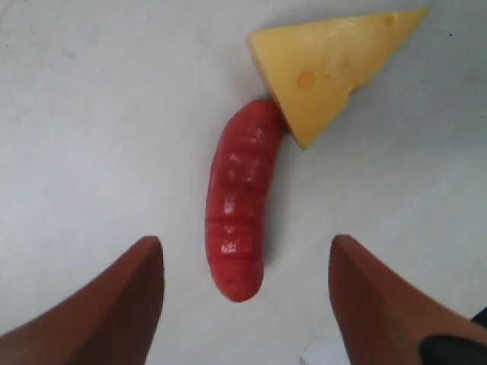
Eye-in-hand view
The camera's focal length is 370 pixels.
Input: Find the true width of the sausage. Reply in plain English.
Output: Roughly 0.026 m.
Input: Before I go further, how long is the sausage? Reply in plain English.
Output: Roughly 0.092 m.
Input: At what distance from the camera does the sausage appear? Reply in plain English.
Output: The sausage sits about 0.161 m away.
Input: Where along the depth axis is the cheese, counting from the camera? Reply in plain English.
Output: About 0.147 m.
